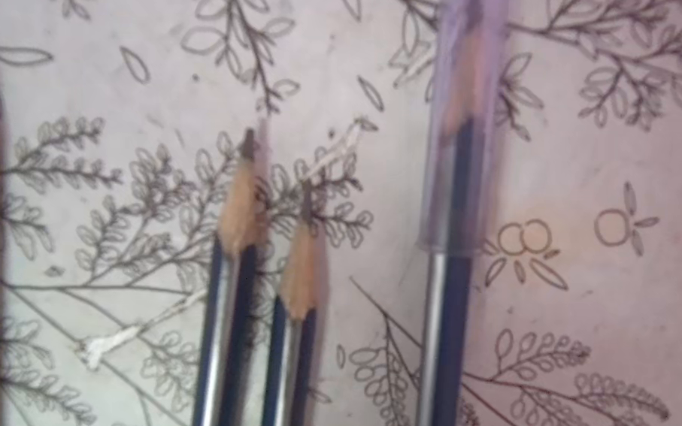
**Question:** What depth would a depth sensor at the camera report for the table near (680, 318)?
**Answer:** 7.8 cm

**Question:** Please report the distance between the lens and the spot at (25, 234).
**Answer:** 9.5 cm

**Question:** What depth would a depth sensor at the camera report for the blue pencil near (437, 394)?
**Answer:** 8.2 cm

**Question:** I'd like the distance from the camera to the spot at (69, 365).
**Answer:** 9.6 cm

**Question:** What's the distance to the spot at (156, 98) from the camera position?
**Answer:** 9.0 cm

